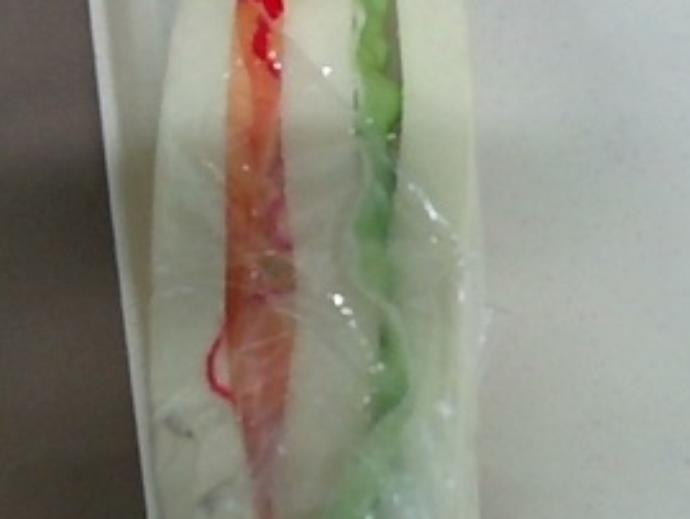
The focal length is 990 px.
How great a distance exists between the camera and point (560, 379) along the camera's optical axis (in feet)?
0.717

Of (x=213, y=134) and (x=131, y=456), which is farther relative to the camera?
(x=131, y=456)

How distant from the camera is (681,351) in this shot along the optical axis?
215mm

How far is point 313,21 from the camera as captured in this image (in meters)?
0.144

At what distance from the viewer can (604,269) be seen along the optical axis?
21.3cm

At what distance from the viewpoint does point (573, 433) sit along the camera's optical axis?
221 millimetres

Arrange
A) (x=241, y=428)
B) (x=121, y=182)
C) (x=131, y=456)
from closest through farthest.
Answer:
(x=241, y=428) → (x=121, y=182) → (x=131, y=456)

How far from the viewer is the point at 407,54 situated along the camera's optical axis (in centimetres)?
14.1

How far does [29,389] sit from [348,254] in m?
0.124

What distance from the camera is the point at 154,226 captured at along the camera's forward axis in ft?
0.451

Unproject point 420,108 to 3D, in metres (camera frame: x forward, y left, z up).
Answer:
(0.138, -0.011, 0.021)

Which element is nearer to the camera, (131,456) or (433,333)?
(433,333)

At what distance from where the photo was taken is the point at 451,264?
133 mm

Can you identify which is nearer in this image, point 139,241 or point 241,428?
point 241,428

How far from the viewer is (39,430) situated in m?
0.232

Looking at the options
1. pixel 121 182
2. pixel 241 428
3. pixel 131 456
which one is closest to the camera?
pixel 241 428

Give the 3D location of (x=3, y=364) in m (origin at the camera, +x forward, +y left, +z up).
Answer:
(0.230, 0.073, -0.022)

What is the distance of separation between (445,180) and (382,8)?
0.107 ft

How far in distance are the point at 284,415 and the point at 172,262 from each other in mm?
26

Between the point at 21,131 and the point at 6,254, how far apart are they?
27 millimetres

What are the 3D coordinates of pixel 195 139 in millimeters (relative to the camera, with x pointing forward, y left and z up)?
(139, 20, 17)

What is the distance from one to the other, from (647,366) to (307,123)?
0.115 m

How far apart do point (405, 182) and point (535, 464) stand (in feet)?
0.359
